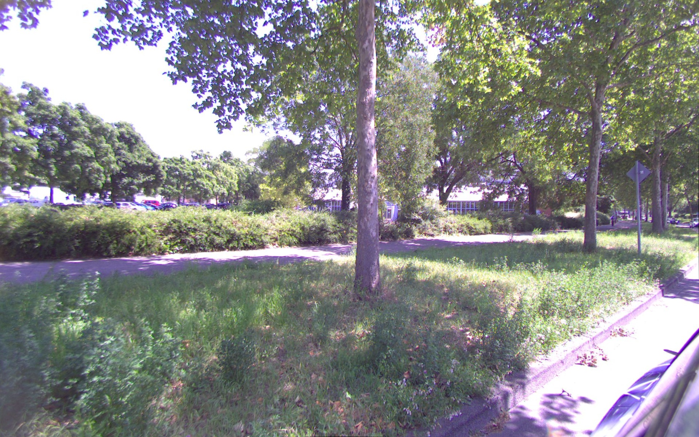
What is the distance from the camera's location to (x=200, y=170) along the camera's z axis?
5496 centimetres

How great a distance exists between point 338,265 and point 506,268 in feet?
12.4

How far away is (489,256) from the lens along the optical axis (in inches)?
399

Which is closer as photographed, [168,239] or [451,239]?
[168,239]

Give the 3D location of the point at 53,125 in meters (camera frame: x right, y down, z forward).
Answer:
(-22.30, -6.56, 27.68)

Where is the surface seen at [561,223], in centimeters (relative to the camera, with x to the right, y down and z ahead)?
(2003, 80, 3333)

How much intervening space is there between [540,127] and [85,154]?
30.6m

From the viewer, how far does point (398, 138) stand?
52.3 ft

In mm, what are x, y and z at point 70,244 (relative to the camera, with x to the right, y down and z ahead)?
(-6993, 744, 9195)

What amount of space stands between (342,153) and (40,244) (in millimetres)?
14182

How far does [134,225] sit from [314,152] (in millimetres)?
8690

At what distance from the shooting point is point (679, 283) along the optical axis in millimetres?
8189

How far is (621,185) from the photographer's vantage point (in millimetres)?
46985

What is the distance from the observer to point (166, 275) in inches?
257

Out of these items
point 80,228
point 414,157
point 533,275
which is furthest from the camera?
point 414,157

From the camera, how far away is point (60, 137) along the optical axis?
2793 cm

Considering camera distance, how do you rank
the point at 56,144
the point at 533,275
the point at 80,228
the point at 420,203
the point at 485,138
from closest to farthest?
the point at 533,275
the point at 80,228
the point at 485,138
the point at 420,203
the point at 56,144

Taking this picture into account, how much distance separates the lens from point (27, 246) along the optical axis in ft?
28.8

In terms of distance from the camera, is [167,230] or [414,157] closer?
[167,230]

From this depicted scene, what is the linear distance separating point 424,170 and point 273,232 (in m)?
8.99

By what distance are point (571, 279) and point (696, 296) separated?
2.79m

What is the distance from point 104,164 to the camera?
30.0 metres

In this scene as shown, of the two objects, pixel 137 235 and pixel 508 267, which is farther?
pixel 137 235
